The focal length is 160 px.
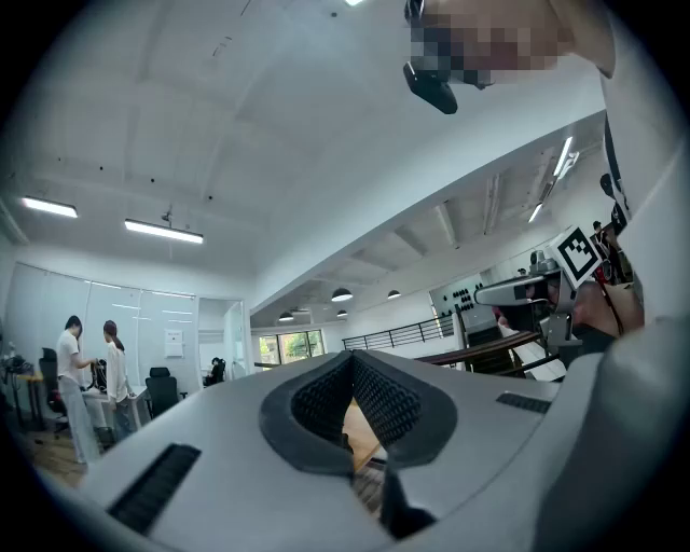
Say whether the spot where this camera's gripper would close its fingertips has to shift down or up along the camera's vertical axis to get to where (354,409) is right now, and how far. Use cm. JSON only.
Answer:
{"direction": "down", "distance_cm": 94.4}

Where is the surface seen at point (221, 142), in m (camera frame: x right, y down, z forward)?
(-1.731, -1.814, 1.537)

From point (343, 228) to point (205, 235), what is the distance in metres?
3.124

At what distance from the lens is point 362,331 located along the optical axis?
339.28 inches

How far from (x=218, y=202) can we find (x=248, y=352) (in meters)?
3.055

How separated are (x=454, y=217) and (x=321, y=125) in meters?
4.699

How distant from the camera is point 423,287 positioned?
23.388 feet

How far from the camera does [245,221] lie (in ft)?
9.338

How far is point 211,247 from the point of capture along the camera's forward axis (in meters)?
2.985

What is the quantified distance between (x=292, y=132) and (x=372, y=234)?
1.874 m

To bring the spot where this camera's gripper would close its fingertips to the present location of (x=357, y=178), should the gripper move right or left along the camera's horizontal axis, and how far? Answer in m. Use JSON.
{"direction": "right", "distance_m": 0.115}

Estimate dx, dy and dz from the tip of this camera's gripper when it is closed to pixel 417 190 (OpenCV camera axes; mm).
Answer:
(599, -770, 1129)

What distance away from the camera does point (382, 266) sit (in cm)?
671.0

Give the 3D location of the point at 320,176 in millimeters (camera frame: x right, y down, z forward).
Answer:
(-396, -1484, 2237)

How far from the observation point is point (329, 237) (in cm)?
188.5

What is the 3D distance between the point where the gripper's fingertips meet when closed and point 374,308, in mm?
8666

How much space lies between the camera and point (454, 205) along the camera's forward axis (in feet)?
13.083

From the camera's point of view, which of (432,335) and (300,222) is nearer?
(300,222)

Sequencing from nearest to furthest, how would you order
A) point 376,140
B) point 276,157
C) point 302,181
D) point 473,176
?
point 473,176
point 376,140
point 276,157
point 302,181

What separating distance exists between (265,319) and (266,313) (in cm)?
27.8

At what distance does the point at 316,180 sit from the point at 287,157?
58.3 cm

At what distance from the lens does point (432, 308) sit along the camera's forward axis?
7.019 meters

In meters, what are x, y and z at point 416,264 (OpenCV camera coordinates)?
(3.324, -0.433, 7.371)

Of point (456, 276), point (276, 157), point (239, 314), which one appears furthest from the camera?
point (456, 276)

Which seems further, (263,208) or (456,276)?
(456,276)

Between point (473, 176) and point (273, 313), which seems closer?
point (473, 176)

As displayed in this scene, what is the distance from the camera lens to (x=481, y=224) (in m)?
5.065
